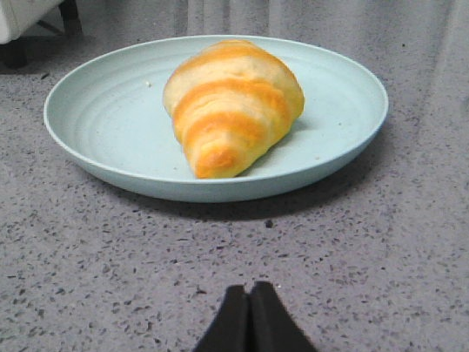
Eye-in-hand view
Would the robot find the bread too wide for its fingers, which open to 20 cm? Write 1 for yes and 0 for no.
0
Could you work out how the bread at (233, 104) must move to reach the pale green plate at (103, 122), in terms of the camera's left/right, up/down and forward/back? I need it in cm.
8.7 cm left / 0.1 cm down / 5.1 cm forward
